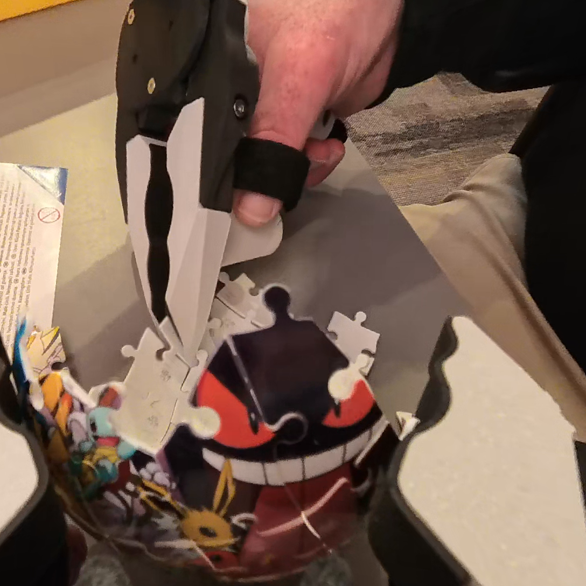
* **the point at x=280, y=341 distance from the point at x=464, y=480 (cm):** 3.8
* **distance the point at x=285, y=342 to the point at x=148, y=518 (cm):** 4.6
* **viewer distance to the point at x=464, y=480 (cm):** 7.4
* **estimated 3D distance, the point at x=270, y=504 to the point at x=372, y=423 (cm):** 2.5
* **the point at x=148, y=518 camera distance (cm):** 8.0
